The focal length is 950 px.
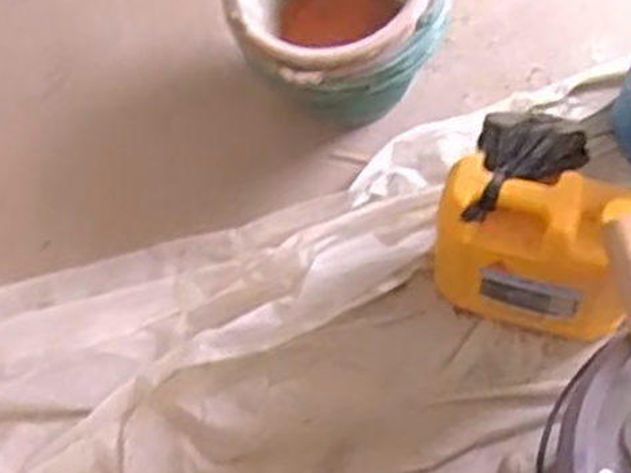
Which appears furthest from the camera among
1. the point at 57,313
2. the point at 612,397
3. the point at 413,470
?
the point at 57,313

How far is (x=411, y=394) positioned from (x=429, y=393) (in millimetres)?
23

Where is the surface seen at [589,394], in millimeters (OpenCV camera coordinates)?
(228, 131, 788)

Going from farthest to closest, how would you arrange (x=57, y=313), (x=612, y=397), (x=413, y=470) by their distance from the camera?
(x=57, y=313), (x=413, y=470), (x=612, y=397)

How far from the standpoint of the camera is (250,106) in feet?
4.319

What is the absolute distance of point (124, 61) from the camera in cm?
135.3

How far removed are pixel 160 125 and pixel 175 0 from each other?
197 millimetres

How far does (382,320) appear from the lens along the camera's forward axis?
116.7 centimetres

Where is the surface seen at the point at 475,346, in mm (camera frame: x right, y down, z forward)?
(195, 133, 1158)

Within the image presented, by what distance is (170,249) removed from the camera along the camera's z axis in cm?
126.4

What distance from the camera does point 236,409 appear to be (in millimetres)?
1150

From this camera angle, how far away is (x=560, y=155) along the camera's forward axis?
97.6cm

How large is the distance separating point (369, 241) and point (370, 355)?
14.2cm

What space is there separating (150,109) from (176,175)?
10.3 cm

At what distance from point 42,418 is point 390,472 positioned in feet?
1.425

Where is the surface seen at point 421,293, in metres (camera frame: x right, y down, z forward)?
(0.132, 0.071, 1.184)

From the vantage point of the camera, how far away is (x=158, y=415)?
1163mm

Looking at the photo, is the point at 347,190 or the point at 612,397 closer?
the point at 612,397

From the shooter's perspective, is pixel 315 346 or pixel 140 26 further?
pixel 140 26

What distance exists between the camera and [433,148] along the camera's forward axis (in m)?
1.245

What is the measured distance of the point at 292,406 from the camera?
1.144 meters

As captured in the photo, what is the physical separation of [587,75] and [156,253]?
0.618 metres
